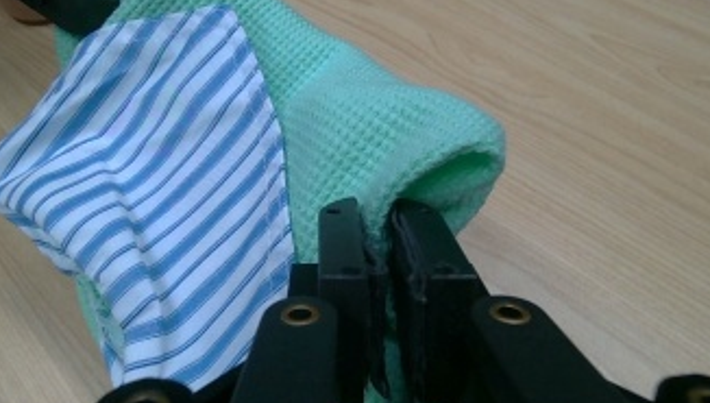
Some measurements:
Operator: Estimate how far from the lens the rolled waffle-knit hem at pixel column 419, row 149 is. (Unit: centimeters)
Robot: 9.6 centimeters
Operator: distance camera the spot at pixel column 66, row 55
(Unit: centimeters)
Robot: 17.1 centimeters
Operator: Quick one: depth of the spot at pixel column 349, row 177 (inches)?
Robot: 4.2 inches
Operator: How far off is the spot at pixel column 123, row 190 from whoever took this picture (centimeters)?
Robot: 13.3 centimeters
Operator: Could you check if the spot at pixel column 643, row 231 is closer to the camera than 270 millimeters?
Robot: yes
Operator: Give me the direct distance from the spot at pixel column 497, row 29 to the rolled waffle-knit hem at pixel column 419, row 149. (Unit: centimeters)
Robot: 21.9 centimeters
